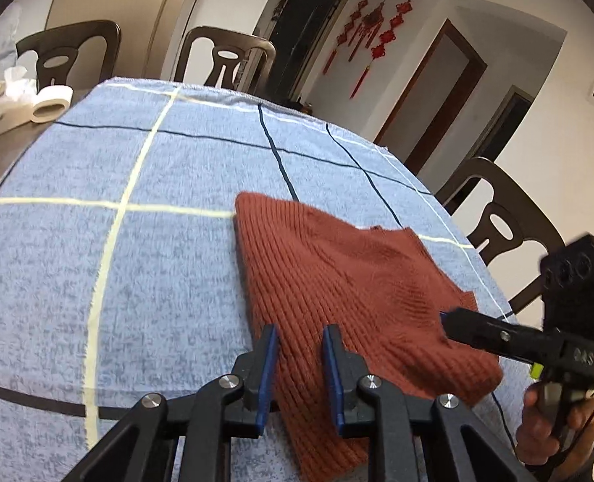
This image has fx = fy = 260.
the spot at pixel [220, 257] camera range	7.2 in
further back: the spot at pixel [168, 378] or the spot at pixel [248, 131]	The spot at pixel [248, 131]
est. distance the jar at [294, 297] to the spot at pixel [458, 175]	Not in view
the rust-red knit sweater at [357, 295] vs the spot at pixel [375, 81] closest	The rust-red knit sweater at [357, 295]
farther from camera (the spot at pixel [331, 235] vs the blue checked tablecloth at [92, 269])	The spot at pixel [331, 235]
